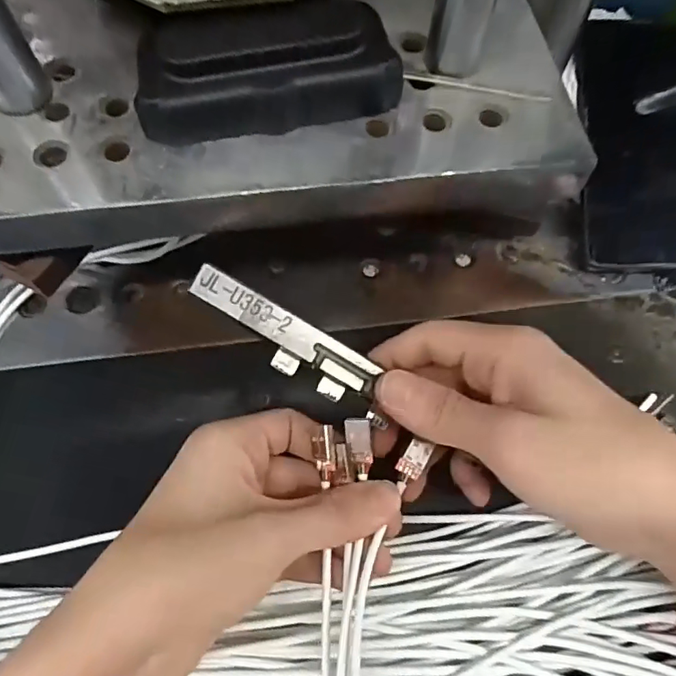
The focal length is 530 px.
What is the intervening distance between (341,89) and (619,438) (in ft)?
0.558

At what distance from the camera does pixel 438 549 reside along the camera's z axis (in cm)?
25.6

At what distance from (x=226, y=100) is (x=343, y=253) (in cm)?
14.5

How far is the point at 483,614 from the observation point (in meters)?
0.237

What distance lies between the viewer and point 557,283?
333mm

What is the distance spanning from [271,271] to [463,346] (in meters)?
0.150

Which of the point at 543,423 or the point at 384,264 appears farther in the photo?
the point at 384,264

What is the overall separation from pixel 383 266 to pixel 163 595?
226 millimetres

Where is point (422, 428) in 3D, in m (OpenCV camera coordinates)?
(0.035, 0.038, 0.222)

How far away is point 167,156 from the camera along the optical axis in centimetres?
21.6

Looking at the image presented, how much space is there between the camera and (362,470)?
240mm

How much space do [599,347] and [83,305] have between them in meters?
0.313

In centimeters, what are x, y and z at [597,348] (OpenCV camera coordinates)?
(15.5, 0.6, 31.6)

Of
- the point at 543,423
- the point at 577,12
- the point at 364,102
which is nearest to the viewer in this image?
the point at 543,423

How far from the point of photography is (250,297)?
23.0 cm

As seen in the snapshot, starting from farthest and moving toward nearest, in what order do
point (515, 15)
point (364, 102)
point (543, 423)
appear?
point (515, 15)
point (364, 102)
point (543, 423)

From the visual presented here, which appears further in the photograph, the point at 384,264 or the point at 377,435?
the point at 384,264

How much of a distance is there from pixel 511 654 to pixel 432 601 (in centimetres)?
3.8

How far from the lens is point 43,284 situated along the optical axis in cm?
23.7

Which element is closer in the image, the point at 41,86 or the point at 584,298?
the point at 41,86

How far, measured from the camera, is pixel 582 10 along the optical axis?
288mm

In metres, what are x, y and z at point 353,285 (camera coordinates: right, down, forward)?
(0.010, -0.033, 0.338)

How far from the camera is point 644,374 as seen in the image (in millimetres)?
311
